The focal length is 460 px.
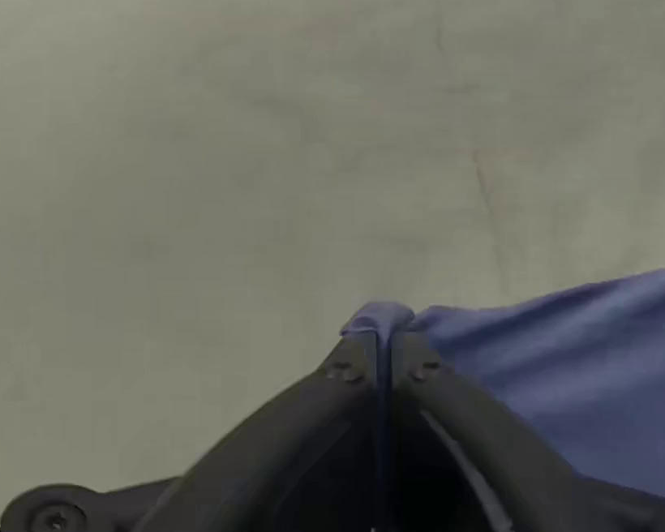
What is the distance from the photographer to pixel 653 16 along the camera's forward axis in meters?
0.216

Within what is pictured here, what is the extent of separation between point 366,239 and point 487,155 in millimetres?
67

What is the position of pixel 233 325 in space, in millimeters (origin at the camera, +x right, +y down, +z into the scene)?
(-38, 24, 180)

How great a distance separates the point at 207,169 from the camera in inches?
8.84

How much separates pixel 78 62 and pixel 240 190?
234 millimetres

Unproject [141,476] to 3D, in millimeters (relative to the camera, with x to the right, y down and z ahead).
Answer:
(-71, 82, 158)

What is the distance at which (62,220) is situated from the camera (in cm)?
23.0

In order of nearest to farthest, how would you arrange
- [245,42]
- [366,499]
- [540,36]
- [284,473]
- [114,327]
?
[284,473] < [366,499] < [114,327] < [540,36] < [245,42]

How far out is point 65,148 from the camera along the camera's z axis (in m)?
0.263

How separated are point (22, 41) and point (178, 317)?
1.345 feet

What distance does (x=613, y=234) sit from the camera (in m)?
0.162

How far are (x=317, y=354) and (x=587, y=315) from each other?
9.3 centimetres

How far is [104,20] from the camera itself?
1.152 feet

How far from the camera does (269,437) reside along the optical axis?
79 mm

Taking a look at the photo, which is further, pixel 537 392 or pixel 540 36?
pixel 540 36

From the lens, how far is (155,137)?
9.70 inches

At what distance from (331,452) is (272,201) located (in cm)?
14.0

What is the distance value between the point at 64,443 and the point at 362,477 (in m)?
0.142

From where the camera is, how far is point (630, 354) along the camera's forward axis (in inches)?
5.00

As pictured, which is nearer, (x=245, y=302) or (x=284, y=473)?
(x=284, y=473)

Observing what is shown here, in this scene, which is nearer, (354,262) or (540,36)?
(354,262)

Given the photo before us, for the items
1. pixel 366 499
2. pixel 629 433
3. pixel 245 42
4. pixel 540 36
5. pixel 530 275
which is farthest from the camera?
pixel 245 42

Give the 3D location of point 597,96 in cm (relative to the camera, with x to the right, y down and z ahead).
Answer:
(13.4, -8.0, 19.5)
